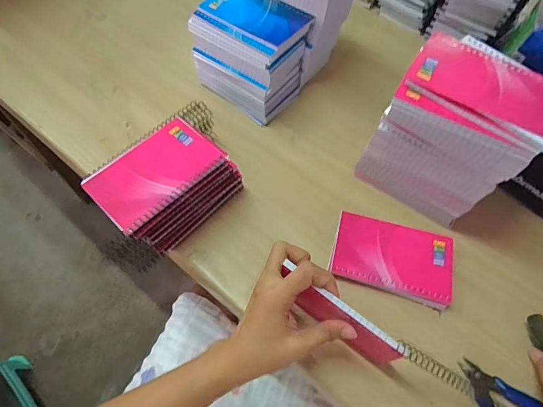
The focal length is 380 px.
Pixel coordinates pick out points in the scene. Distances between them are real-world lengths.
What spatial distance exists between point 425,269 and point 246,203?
22.2 cm

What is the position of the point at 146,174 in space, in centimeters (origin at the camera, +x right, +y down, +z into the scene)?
(-13.3, -3.0, 39.5)

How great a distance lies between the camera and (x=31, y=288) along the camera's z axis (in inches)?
54.82

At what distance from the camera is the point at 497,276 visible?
1.506 ft

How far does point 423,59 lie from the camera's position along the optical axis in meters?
0.38

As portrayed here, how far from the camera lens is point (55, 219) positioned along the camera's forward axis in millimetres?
1539

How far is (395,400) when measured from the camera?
15.16 inches

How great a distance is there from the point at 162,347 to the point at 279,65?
44.9 cm

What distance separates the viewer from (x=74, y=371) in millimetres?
1255

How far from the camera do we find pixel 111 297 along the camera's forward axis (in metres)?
1.34

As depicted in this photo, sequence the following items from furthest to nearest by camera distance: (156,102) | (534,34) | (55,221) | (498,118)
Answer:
(55,221), (156,102), (534,34), (498,118)

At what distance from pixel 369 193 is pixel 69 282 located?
51.18 inches

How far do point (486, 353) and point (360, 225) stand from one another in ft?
0.59

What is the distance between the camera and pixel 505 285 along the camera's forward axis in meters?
0.45

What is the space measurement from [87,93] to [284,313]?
47.0 centimetres

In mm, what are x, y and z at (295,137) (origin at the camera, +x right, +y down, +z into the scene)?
(34, -95, 554)

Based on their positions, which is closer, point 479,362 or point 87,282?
point 479,362

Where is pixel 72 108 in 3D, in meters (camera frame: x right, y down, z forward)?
(-0.306, -0.145, 0.566)

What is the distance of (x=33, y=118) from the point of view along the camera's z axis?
0.56 metres

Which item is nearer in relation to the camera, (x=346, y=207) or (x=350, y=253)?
(x=350, y=253)

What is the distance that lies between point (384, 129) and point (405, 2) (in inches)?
14.01

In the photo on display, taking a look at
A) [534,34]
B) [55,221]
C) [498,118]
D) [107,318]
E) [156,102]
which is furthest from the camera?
[55,221]

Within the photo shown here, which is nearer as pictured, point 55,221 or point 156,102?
point 156,102
